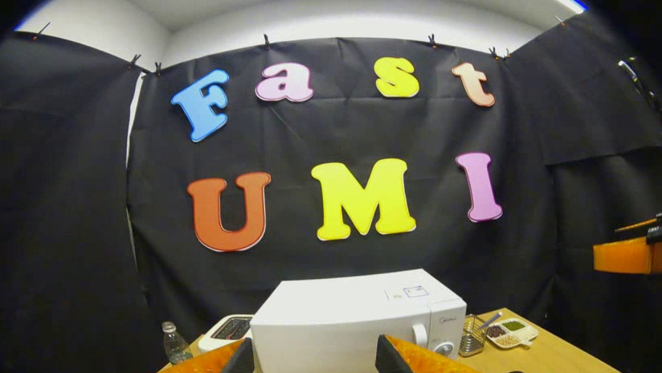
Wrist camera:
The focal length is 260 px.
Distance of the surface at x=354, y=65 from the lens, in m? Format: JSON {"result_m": 0.964}
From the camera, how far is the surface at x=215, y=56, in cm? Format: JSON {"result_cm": 92.4}
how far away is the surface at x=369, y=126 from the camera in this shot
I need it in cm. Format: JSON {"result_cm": 90.8}
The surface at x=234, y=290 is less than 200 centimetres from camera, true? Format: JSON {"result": true}
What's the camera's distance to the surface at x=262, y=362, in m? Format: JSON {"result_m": 0.350}
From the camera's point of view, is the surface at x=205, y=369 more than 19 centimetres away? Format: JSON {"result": false}
